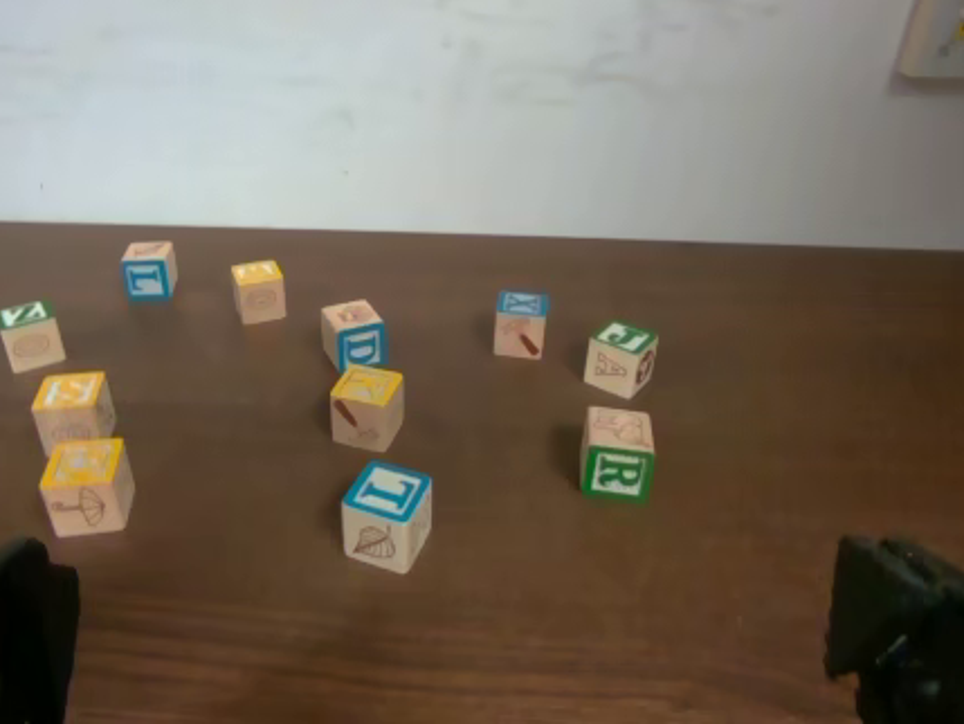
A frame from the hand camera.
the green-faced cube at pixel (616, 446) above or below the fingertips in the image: Above.
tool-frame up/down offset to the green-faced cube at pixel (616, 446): 12.5 centimeters down.
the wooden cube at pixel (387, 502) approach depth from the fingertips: 17.3 centimeters.
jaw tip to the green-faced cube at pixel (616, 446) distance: 26.3 centimeters.
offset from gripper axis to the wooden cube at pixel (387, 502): 1.2 centimeters to the left; 12.6 centimeters down.
